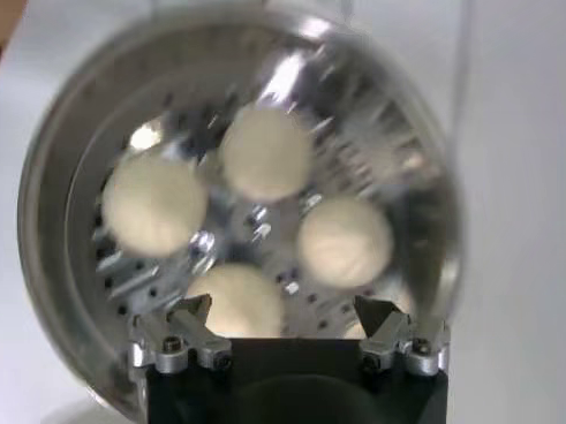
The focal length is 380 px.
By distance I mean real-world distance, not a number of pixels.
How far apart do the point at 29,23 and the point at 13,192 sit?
0.696 feet

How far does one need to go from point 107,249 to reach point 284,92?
0.193 meters

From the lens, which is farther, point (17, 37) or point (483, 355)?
point (483, 355)

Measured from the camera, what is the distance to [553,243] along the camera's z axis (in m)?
0.581

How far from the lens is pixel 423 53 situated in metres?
0.583

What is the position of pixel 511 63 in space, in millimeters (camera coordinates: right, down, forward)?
(348, -226, 589)

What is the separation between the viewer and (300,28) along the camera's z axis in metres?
0.283

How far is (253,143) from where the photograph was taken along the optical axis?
0.293 metres

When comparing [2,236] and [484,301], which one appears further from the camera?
[484,301]

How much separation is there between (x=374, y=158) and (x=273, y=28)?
131mm

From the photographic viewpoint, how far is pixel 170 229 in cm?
26.7

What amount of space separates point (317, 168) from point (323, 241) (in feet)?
0.231

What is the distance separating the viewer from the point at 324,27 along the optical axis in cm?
28.1

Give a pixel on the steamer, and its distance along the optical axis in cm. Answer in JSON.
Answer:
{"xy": [54, 206], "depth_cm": 24.3}

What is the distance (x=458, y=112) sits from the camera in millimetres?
572

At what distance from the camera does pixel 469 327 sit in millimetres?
514

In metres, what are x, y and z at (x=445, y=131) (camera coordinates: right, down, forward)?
(0.238, -0.118, 0.564)

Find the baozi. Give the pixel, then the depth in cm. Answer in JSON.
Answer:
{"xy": [268, 152], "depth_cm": 29.4}

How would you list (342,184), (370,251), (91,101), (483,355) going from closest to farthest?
(91,101)
(370,251)
(342,184)
(483,355)
